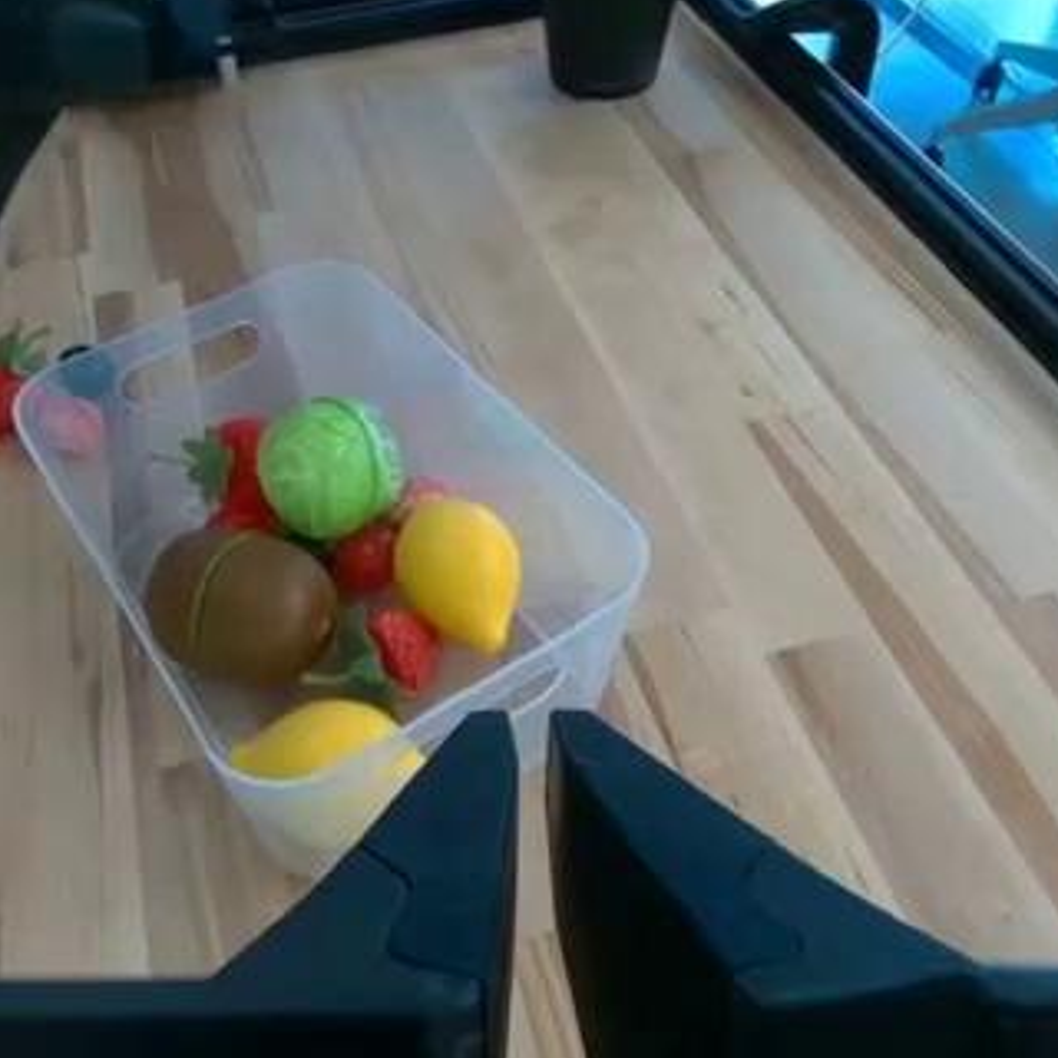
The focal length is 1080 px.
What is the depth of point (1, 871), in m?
0.346
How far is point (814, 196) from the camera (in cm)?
56.8
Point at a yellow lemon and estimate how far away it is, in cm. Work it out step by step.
Location: (457, 550)
Edges: (398, 537), (516, 596)
Span in the image = √((516 - 398)² + (596 - 537)²) = 132 px
Real span ≈ 4.2 cm
Distance from the camera = focal length · real span / span in the image = 1080 · 4.2 / 132 = 34.4 cm
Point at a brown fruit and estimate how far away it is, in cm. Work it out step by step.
Location: (236, 590)
Edges: (149, 575), (328, 635)
Span in the image = √((328 - 149)² + (635 - 575)²) = 189 px
Real span ≈ 6.5 cm
Distance from the camera = focal length · real span / span in the image = 1080 · 6.5 / 189 = 37.1 cm
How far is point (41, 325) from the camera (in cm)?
52.7
